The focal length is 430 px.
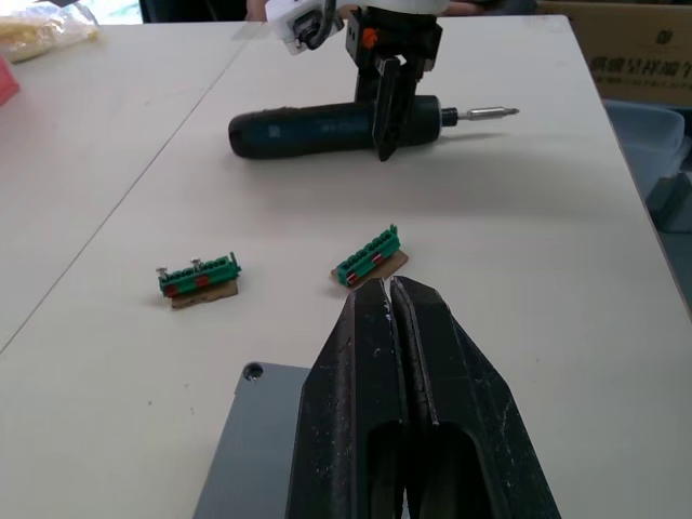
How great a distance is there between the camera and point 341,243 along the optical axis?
0.29m

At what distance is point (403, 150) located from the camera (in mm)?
358

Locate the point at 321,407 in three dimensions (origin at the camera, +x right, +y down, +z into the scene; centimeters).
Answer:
(-0.4, 2.2, 6.1)

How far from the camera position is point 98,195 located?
0.36 meters

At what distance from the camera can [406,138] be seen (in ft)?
1.12

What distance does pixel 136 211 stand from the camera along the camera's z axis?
1.126 ft

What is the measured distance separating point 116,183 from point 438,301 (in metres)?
0.38

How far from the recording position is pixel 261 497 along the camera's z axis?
0.438 feet

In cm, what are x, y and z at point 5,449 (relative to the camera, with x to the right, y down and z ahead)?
(-17.7, 9.9, 21.6)

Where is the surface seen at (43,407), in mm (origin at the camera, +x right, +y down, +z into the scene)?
(-168, 83, 230)

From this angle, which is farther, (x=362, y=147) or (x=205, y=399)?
(x=362, y=147)

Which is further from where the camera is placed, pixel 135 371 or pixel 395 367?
pixel 135 371

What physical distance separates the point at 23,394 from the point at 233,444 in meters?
0.17

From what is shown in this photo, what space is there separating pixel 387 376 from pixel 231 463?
0.346 feet

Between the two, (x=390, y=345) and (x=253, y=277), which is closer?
(x=390, y=345)

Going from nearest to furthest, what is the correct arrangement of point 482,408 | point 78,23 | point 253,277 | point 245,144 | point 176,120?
1. point 482,408
2. point 253,277
3. point 245,144
4. point 176,120
5. point 78,23

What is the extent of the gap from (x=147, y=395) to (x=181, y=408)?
23 millimetres

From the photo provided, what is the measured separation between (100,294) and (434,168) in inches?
10.22

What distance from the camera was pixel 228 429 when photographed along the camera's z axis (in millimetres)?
152

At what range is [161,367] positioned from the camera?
23.9 centimetres

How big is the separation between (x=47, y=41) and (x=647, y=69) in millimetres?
1188

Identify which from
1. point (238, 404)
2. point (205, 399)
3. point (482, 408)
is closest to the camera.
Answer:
point (482, 408)

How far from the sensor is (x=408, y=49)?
0.951ft
